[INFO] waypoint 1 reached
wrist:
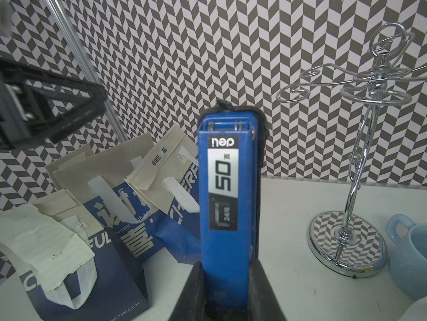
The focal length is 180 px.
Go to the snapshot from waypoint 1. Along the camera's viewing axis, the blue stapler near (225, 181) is 7.8 cm out.
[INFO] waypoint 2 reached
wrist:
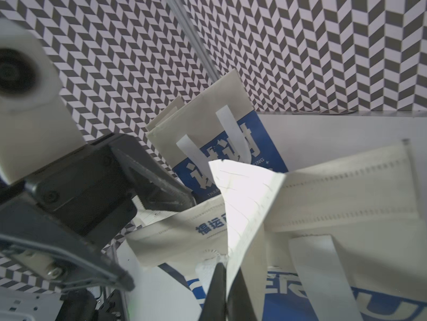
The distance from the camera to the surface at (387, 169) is 6.3 cm.
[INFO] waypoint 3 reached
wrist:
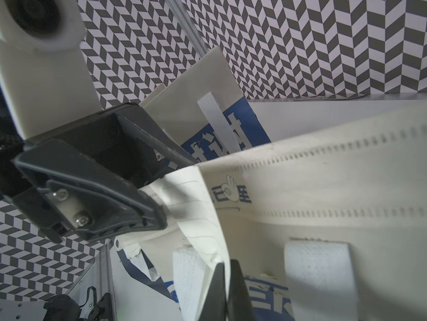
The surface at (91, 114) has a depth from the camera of 13.5 cm.
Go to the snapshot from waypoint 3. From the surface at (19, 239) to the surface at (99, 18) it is 63.2 cm.
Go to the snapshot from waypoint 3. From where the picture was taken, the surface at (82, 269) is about 63.4 cm away.
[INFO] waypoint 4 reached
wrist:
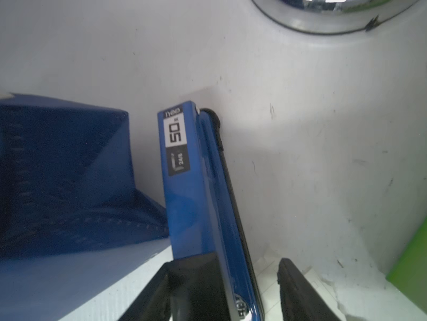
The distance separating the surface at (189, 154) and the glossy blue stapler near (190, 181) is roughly 1.4 cm.
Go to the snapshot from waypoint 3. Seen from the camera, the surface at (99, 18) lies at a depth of 49.2 cm.
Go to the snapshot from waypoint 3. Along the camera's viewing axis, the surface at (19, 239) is 52.2 cm out.
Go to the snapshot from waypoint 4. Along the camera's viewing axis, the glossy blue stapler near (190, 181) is 9.4 cm out.
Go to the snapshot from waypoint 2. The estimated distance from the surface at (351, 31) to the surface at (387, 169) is 43.3 cm.
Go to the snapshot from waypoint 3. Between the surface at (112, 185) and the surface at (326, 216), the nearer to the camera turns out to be the surface at (326, 216).
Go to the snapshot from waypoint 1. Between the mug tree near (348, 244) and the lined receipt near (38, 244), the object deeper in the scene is the mug tree.
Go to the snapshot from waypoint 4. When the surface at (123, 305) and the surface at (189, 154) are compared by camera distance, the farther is the surface at (123, 305).
